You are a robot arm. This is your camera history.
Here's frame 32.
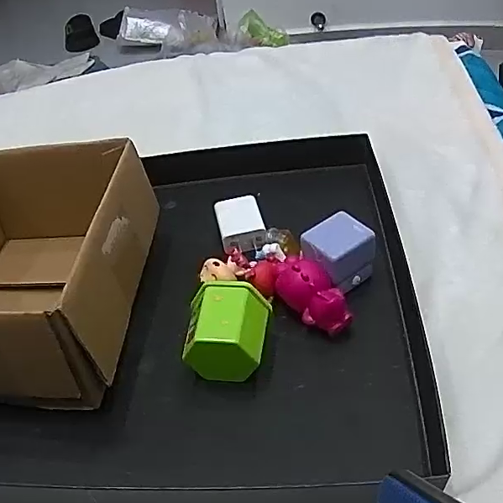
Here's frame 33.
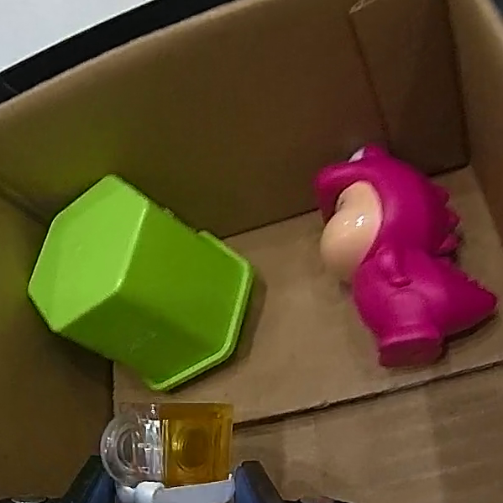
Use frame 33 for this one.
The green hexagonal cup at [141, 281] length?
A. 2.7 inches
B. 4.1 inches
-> A
